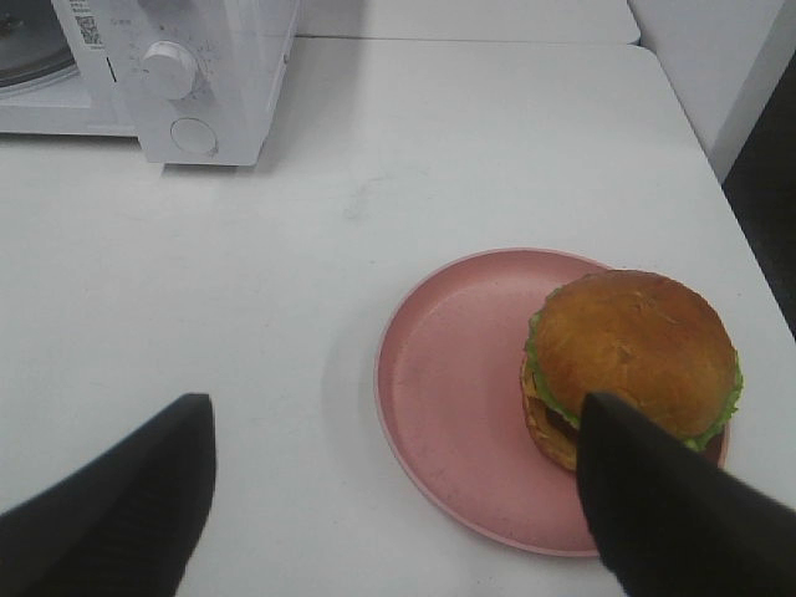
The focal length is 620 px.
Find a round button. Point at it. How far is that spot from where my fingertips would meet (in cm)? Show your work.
Where the fingertips would meet: pixel (399, 435), depth ≈ 12.0 cm
Round button: pixel (194, 137), depth ≈ 49.7 cm
Forward = object depth − fingertip depth = 49.7 − 12.0 = 37.7 cm
Right of the fingertips ≈ -16.2 cm
Down from the fingertips ≈ -14.0 cm
Total distance = √(forward² + right² + down²) = √(37.7² + (-16.2)² + (-14.0)²) = 43.4 cm
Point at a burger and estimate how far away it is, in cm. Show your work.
Position in the image: (637, 336)
Opposite edges: (521, 380), (734, 349)
Span in the image = √((734 − 521)² + (380 − 349)²) = 215 px
Physical span ≈ 10.4 cm
Depth = focal length × physical span ÷ span in the image = 620 × 10.4 ÷ 215 = 30.0 cm
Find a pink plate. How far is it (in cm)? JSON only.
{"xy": [449, 397], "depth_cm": 38.2}
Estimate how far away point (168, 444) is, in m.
0.095
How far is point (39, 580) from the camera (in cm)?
6.1
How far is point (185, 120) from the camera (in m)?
0.485
